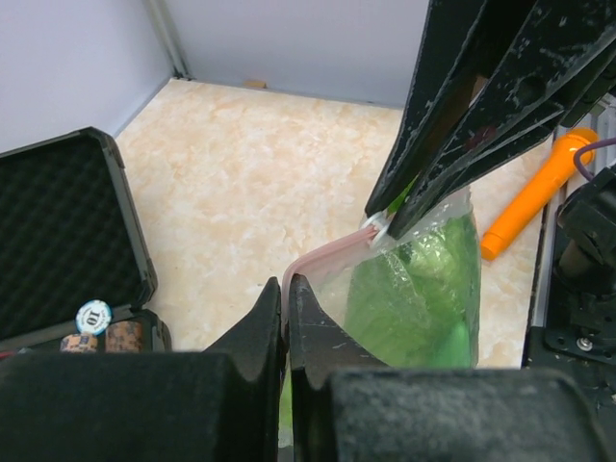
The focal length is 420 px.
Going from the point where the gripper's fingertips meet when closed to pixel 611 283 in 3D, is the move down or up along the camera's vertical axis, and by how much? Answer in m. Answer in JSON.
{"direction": "down", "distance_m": 0.033}

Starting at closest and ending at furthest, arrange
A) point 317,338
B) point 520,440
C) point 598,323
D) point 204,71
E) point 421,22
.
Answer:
1. point 520,440
2. point 317,338
3. point 598,323
4. point 421,22
5. point 204,71

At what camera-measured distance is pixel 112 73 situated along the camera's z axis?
748mm

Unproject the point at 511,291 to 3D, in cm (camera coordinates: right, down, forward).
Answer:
(23.2, 6.9, 48.4)

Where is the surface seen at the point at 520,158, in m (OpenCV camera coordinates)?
(0.300, -0.103, 0.602)

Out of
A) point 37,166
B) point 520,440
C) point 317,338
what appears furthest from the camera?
point 37,166

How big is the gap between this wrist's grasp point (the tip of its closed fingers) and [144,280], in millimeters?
365

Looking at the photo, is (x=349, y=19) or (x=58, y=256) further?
(x=349, y=19)

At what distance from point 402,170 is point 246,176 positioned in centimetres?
50.9

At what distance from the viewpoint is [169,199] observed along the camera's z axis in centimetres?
63.9

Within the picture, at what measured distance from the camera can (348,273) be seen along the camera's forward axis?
0.581ft

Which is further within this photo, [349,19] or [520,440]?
[349,19]

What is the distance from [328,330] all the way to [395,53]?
2.329ft

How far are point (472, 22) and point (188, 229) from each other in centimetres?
53.0

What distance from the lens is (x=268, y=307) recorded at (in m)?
0.110

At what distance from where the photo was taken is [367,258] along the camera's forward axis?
17.8cm

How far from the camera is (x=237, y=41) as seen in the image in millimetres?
809

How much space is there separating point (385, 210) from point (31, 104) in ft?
2.194

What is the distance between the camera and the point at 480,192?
0.574 meters

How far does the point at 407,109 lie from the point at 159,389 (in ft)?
0.455

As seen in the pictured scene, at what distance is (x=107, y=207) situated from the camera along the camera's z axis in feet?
1.569

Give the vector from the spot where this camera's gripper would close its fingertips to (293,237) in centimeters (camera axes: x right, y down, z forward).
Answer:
(-1.4, -1.1, 41.8)

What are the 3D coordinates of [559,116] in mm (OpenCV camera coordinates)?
(95, -43, 160)

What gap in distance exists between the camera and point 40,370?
3.3 cm

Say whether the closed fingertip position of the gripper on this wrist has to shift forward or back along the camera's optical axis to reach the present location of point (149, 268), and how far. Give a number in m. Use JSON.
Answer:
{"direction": "forward", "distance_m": 0.337}

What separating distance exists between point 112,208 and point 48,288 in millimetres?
121

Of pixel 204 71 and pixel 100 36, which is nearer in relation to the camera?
pixel 100 36
